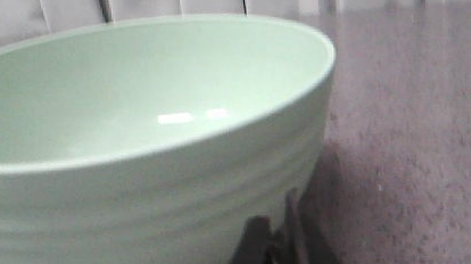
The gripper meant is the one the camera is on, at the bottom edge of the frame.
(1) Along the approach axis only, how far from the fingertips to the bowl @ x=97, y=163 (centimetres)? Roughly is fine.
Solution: 6 centimeters.
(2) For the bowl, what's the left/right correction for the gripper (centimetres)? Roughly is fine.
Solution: 6 centimeters to the left.
